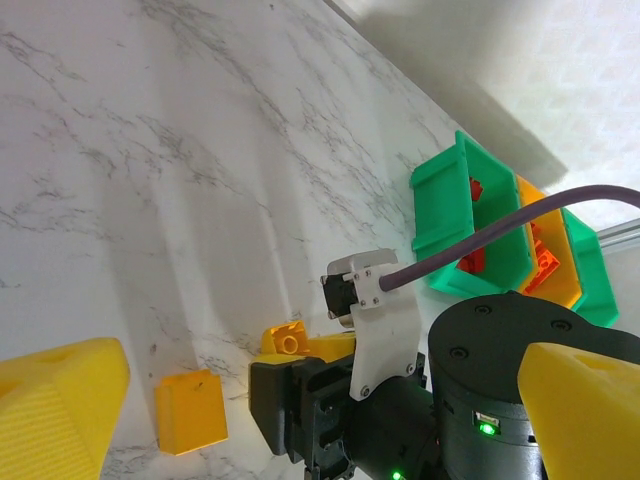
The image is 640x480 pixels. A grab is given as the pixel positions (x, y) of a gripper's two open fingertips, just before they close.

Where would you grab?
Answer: [[141, 421], [225, 399]]

